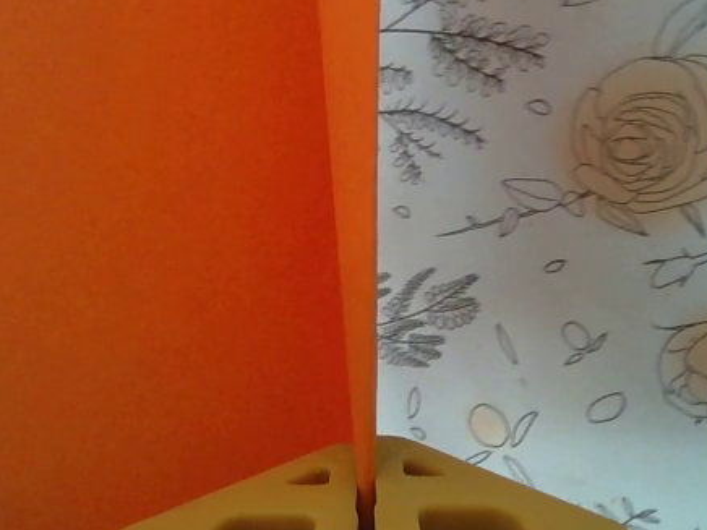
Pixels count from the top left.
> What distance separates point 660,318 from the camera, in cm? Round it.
11 centimeters.
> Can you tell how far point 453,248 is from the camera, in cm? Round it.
13 centimeters.
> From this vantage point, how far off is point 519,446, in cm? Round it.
13 centimeters.
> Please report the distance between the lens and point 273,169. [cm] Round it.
12 centimeters.
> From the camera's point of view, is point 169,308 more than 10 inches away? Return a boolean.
False
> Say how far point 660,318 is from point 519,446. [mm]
40 millimeters.
